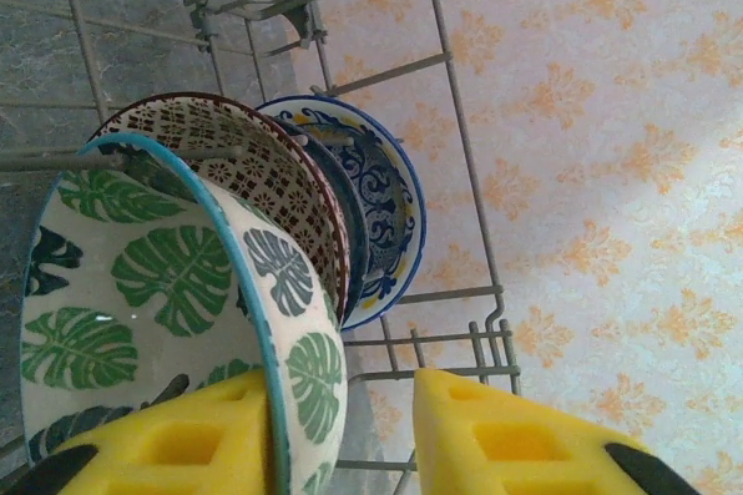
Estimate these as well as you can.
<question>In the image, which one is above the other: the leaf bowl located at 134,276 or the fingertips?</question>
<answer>the leaf bowl located at 134,276</answer>
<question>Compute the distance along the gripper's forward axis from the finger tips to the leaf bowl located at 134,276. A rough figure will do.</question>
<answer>7 centimetres</answer>
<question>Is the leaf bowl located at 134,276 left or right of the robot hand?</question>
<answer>left</answer>
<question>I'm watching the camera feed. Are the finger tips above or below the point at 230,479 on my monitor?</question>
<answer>above</answer>
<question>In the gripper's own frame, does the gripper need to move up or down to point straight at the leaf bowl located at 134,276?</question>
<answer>down</answer>
